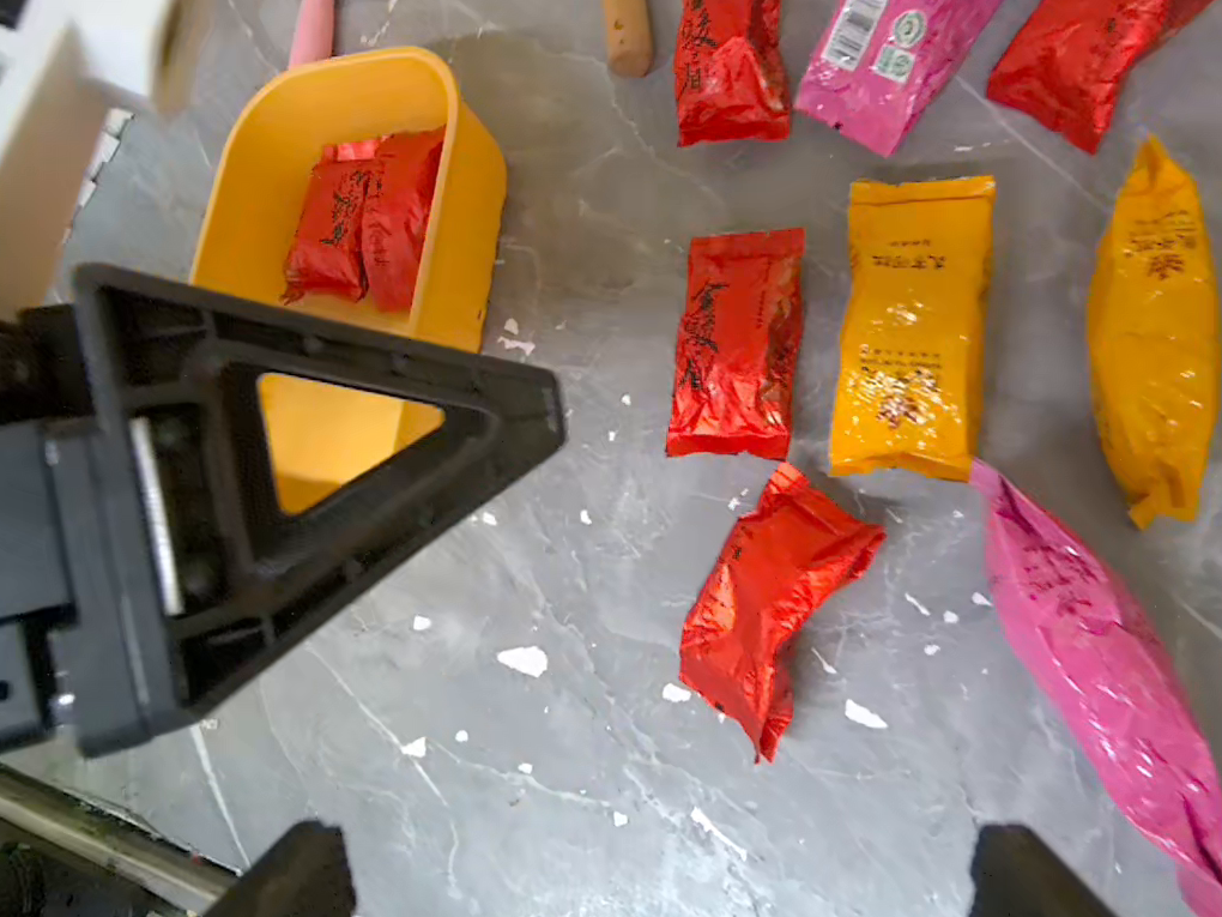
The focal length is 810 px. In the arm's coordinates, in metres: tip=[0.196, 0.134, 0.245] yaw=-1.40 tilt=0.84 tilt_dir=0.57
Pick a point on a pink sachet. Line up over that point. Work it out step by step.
Pink sachet: pixel (1078, 628)
Where the gripper would land: (892, 730)
Offset right in the picture ≈ 0.063 m
Offset up in the picture ≈ 0.033 m
Picture right, in the arm's axes = (cos(yaw), sin(yaw)) = (cos(-1.40), sin(-1.40)) = (0.170, -0.985)
Picture up, in the arm's axes = (-sin(yaw), cos(yaw)) = (0.985, 0.170)
Move = offset right · picture right + offset up · picture up = 0.063 · (0.170, -0.985) + 0.033 · (0.985, 0.170) = (0.043, -0.056) m
Target = tip + move = (0.196, 0.134) + (0.043, -0.056) = (0.239, 0.078) m
Distance to move = √(0.043² + (-0.056)²) = 0.071 m
Lined up already (within 0.02 m)? 0.071 ≥ 0.02, so no
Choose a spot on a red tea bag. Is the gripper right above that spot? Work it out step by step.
Red tea bag: pixel (743, 303)
Where the gripper would land: (892, 730)
Offset right in the picture ≈ -0.045 m
Offset up in the picture ≈ 0.158 m
Picture right, in the arm's axes = (cos(yaw), sin(yaw)) = (cos(-1.40), sin(-1.40)) = (0.170, -0.985)
Picture up, in the arm's axes = (-sin(yaw), cos(yaw)) = (0.985, 0.170)
Move = offset right · picture right + offset up · picture up = -0.045 · (0.170, -0.985) + 0.158 · (0.985, 0.170) = (0.148, 0.071) m
Target = tip + move = (0.196, 0.134) + (0.148, 0.071) = (0.344, 0.205) m
Distance to move = √(0.148² + 0.071²) = 0.164 m
Lined up (within 0.02 m)? 0.164 ≥ 0.02, so no
